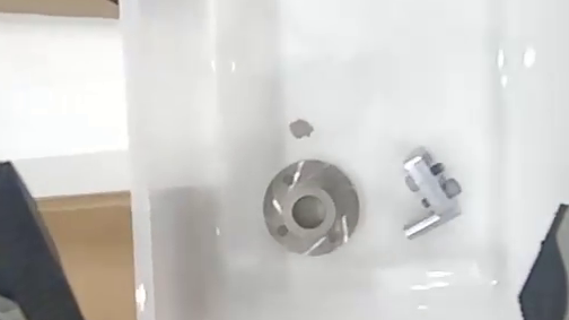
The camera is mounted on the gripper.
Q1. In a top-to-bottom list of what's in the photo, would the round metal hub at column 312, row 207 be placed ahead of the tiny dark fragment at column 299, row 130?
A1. no

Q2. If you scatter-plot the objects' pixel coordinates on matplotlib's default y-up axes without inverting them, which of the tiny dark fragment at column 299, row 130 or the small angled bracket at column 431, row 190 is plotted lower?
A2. the tiny dark fragment

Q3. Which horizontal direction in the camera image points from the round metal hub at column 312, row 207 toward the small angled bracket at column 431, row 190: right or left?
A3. right

